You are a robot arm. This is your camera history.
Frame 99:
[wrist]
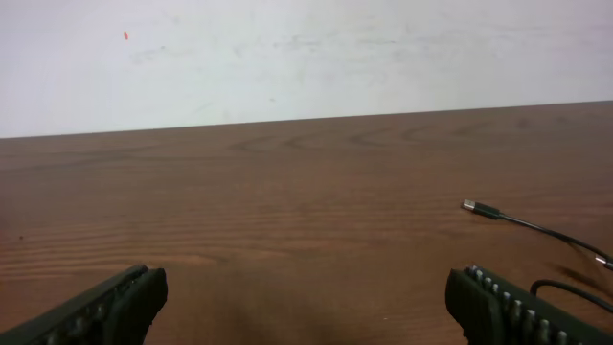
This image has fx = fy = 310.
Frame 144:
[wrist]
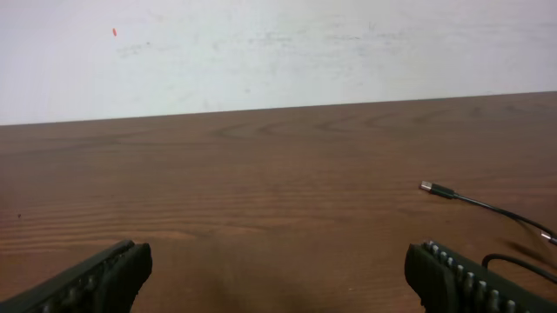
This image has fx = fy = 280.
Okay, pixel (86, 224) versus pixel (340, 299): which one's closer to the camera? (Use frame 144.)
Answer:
pixel (340, 299)
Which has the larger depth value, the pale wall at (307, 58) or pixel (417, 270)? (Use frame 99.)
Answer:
pale wall at (307, 58)
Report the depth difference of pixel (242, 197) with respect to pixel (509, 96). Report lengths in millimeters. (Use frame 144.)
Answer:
-297
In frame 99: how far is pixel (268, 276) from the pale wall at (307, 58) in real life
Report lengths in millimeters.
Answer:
403
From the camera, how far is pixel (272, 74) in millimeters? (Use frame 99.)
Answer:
565
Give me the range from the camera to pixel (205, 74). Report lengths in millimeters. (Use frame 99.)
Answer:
550
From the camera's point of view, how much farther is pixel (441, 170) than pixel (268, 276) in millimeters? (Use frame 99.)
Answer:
154
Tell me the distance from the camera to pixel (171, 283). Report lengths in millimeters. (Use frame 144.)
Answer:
268
